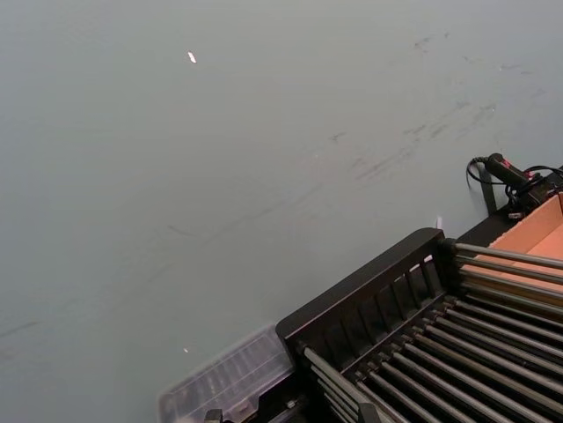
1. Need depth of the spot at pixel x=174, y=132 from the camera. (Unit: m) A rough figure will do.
0.36 m.
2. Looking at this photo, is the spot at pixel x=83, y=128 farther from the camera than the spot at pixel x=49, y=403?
No.
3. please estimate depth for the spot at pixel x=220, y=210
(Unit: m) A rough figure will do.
0.40 m.
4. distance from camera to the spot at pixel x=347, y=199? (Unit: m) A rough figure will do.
0.46 m.
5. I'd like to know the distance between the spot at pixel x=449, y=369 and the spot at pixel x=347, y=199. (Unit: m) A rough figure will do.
0.23 m.
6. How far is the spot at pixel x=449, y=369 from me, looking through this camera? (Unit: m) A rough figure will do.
0.33 m.
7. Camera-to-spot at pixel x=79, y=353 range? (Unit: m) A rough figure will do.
0.39 m.
